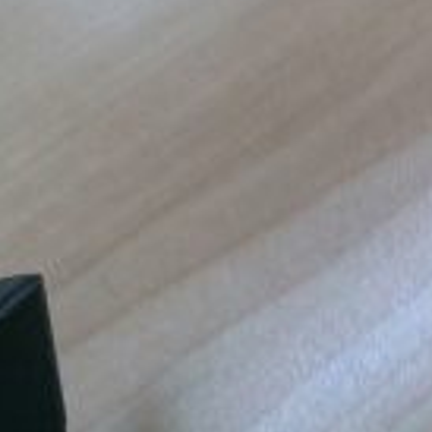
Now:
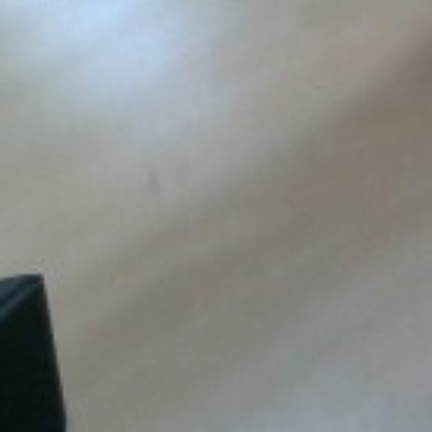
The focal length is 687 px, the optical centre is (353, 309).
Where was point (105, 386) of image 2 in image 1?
out of view
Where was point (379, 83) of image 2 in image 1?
out of view
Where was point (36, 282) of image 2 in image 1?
on the gripper
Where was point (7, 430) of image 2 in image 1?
on the gripper
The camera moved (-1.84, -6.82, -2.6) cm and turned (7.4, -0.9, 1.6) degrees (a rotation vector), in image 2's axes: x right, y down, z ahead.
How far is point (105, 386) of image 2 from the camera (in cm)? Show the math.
Match in image 1: out of view, so can't triangulate
Estimated depth ≈ 18.6 cm
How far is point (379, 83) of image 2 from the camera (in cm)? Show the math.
Match in image 1: out of view, so can't triangulate
Estimated depth ≈ 23.2 cm
